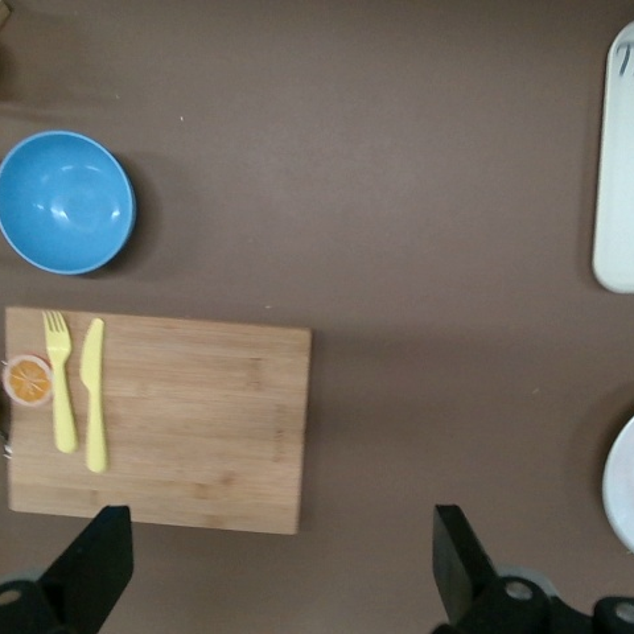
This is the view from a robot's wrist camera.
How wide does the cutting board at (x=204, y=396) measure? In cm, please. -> About 32.6 cm
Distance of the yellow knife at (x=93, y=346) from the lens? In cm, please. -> About 55.2 cm
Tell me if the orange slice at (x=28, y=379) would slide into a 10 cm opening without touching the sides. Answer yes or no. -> Yes
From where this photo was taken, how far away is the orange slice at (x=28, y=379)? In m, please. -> About 0.558 m
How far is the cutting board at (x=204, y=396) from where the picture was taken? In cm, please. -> About 56.2 cm
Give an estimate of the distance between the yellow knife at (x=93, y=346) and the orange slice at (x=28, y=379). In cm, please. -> About 8.3 cm
